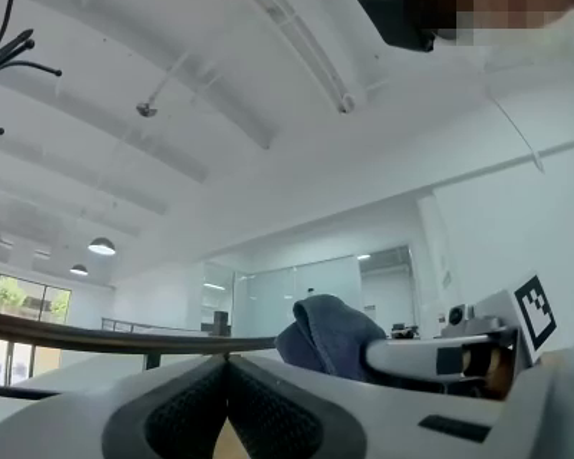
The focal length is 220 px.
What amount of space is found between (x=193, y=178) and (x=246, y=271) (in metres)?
2.92

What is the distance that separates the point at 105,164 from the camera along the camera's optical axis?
3.25 meters

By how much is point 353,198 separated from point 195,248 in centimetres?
289.3

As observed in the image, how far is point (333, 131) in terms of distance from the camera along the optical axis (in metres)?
3.20

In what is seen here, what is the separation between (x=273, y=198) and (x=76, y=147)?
3.74 m

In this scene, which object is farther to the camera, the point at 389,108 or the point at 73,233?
the point at 73,233

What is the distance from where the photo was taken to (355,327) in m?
0.18

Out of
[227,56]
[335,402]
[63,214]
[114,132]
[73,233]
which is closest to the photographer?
[335,402]

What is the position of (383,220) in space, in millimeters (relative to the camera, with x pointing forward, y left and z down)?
(4660, -2055, -217)

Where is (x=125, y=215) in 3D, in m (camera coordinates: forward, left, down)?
(4.583, 4.091, -0.456)

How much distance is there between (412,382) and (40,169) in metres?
5.70

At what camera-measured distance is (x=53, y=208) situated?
324.2 centimetres

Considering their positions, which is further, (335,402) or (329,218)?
(329,218)

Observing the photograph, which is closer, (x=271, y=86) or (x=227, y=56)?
(x=227, y=56)

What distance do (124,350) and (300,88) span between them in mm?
3491

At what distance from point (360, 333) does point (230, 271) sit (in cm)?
558.5

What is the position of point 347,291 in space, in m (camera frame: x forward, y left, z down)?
(4.596, -1.331, 1.297)

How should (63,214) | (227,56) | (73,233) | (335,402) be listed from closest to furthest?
(335,402)
(227,56)
(63,214)
(73,233)

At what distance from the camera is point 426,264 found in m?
3.93

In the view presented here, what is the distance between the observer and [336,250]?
4.90 m

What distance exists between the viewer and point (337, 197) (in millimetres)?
2706

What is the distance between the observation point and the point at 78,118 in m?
2.22

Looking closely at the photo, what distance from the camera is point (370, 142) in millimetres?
2782
